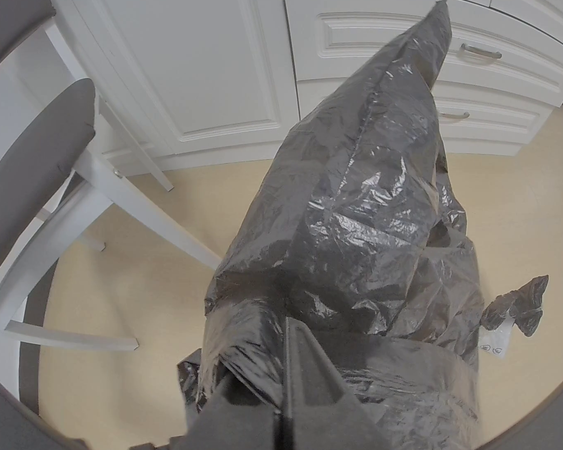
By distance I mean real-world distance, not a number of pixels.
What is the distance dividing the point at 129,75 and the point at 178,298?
55.6 centimetres

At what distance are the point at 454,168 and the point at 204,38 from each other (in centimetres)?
74.2

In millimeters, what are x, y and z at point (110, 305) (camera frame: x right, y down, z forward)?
(-509, 249, 508)

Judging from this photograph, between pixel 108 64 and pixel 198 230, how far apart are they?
1.594ft

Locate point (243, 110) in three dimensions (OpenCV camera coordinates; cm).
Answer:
(-9.3, -27.8, 47.1)

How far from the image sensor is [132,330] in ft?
1.547

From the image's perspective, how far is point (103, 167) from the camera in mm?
170

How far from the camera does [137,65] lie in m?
0.337

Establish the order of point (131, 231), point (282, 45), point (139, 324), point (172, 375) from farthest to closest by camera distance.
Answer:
point (131, 231), point (139, 324), point (172, 375), point (282, 45)

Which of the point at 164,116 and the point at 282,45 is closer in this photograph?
the point at 282,45

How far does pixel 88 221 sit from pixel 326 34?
466mm

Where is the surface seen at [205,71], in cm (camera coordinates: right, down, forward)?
(-16.3, -32.5, 37.2)

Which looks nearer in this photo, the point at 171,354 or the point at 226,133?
the point at 171,354

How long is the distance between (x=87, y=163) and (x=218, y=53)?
1.125 ft

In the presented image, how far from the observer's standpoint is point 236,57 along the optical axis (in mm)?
347

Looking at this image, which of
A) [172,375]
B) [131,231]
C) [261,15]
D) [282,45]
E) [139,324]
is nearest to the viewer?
[261,15]

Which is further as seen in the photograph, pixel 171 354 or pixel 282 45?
pixel 171 354

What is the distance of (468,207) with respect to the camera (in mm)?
477

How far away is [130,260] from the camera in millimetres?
564

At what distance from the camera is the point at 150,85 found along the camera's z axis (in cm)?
38.8

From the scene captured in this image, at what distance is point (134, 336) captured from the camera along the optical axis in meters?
0.464

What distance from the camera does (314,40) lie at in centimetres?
30.7

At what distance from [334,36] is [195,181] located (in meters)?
0.562
